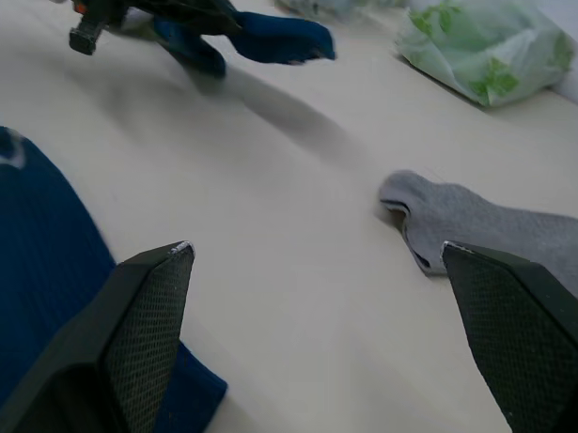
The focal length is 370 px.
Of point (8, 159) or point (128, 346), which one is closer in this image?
point (128, 346)

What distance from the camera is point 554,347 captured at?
2.40 inches

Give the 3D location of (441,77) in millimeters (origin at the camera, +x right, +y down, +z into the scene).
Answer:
(180, -165, 431)

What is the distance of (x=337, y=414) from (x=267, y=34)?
244mm

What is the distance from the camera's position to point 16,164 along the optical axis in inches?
7.39

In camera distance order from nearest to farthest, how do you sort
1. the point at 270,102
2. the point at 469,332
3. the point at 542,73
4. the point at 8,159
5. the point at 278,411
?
the point at 469,332 < the point at 278,411 < the point at 8,159 < the point at 270,102 < the point at 542,73

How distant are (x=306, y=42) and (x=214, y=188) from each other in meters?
0.128

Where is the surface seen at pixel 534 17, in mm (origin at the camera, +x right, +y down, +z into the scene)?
(280, -228, 412)

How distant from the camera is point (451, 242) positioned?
9.8 centimetres

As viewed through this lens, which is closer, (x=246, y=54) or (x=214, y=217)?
(x=214, y=217)

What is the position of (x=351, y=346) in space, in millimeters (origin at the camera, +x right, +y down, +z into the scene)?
(30, 62, 175)

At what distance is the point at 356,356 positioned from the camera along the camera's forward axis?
0.172 m

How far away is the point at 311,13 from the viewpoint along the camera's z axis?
0.472 m

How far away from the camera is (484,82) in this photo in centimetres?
40.2

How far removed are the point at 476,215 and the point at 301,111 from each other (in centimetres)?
16.0

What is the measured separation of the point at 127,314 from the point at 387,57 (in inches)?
18.73

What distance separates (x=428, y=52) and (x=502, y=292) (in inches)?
17.06

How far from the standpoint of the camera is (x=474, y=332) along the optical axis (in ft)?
0.285

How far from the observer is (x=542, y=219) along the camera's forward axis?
282 millimetres

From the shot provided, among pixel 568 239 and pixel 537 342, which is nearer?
pixel 537 342

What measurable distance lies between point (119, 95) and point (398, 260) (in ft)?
0.724

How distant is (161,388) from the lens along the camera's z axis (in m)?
0.078

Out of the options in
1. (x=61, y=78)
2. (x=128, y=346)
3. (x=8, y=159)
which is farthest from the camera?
(x=61, y=78)
